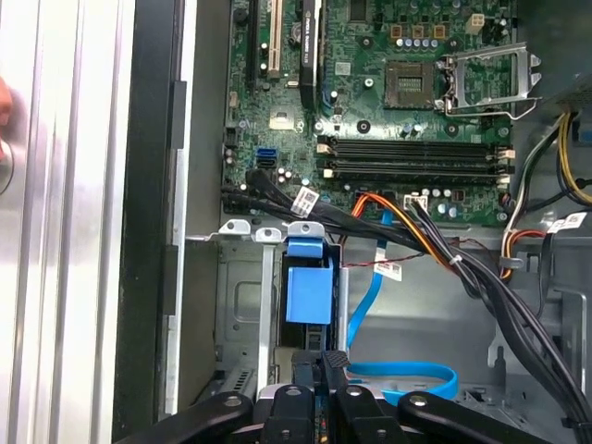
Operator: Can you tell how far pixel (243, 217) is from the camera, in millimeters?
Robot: 326 millimetres
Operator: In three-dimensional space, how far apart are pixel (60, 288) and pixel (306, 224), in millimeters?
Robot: 289 millimetres
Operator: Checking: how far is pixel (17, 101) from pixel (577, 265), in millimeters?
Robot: 487 millimetres
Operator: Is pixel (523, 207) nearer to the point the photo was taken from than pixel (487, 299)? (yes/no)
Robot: no
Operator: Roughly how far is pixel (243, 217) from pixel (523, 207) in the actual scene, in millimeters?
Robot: 235 millimetres
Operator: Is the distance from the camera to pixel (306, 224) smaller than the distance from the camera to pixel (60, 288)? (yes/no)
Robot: yes
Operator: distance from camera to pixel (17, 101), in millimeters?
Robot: 354 millimetres
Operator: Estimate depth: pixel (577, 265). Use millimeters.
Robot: 226 millimetres
